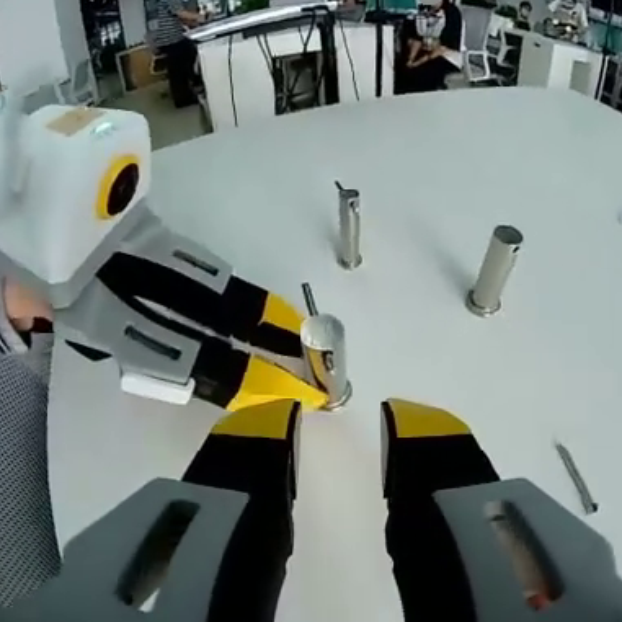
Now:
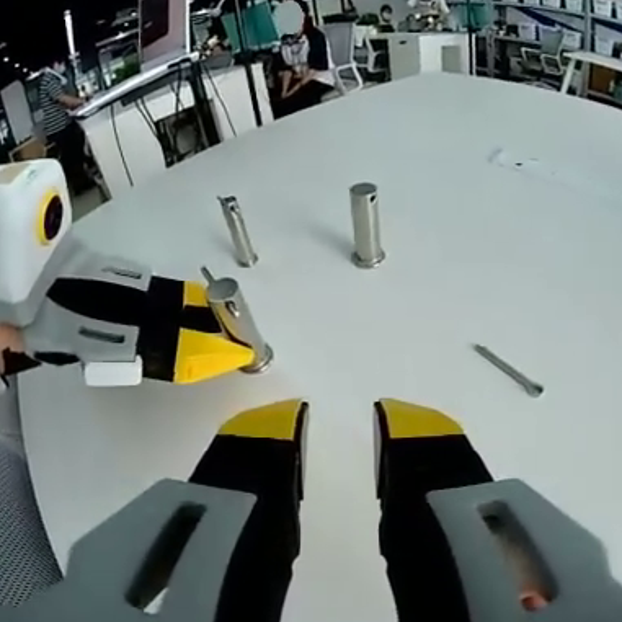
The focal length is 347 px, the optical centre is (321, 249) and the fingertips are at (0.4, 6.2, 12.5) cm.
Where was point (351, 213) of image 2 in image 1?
[485, 254]
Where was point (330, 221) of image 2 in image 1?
[456, 250]
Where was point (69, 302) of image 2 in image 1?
[122, 289]
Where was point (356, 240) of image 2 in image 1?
[478, 282]
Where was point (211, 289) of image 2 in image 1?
[308, 325]
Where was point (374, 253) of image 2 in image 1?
[491, 303]
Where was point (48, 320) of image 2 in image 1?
[90, 307]
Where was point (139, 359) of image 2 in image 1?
[192, 383]
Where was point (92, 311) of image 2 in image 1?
[148, 306]
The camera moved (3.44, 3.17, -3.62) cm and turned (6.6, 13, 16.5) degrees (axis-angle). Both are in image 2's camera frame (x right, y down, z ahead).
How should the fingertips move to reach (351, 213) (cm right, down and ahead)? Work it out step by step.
Same point in image 1: (485, 254)
Lens distortion: too large to triangulate
Depth ≈ 25.7 cm
Right of the camera = (x − centre x) × depth ÷ focal length = (351 − 321) × 25.7 ÷ 347 = 2.2 cm
Down from the camera = (y − centre y) × depth ÷ focal length = (213 − 249) × 25.7 ÷ 347 = -2.7 cm
From the fingertips = (right, down, depth) − fingertips = (2.2, -2.7, 25.7) − (0.4, 6.2, 12.5) = (1.8, -8.9, 13.2) cm
Between the fingers? no
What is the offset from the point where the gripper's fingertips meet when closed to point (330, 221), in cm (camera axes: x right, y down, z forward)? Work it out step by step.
Same point in image 1: (456, 250)
Lens distortion: too large to triangulate
Depth ≈ 33.8 cm
Right of the camera = (x − centre x) × depth ÷ focal length = (330 − 321) × 33.8 ÷ 347 = 0.9 cm
Down from the camera = (y − centre y) × depth ÷ focal length = (221 − 249) × 33.8 ÷ 347 = -2.7 cm
From the fingertips = (right, down, depth) − fingertips = (0.9, -2.7, 33.8) − (0.4, 6.2, 12.5) = (0.5, -8.9, 21.3) cm
Between the fingers? no
